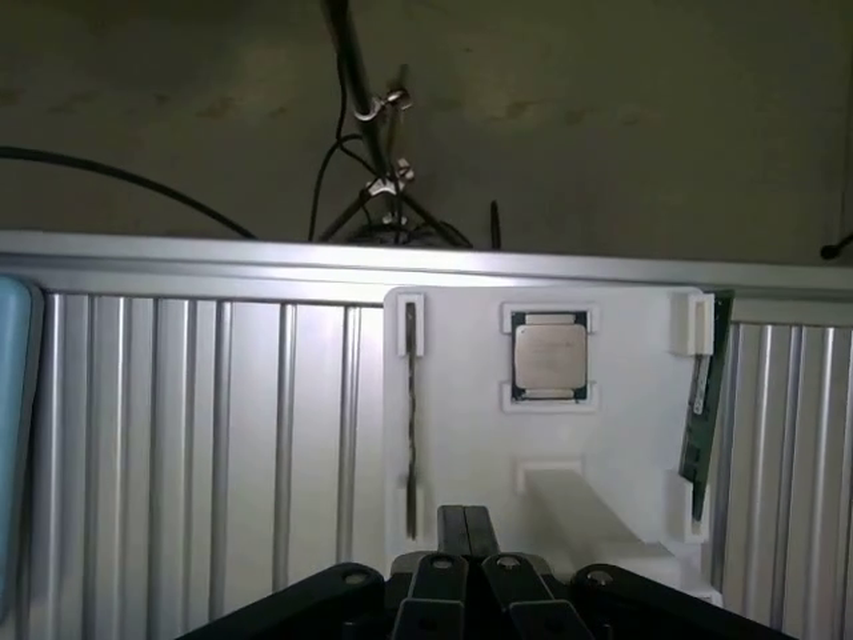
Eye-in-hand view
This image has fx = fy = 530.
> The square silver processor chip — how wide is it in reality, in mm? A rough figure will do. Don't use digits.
forty-two millimetres
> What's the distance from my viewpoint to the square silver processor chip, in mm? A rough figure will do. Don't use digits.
three hundred four millimetres
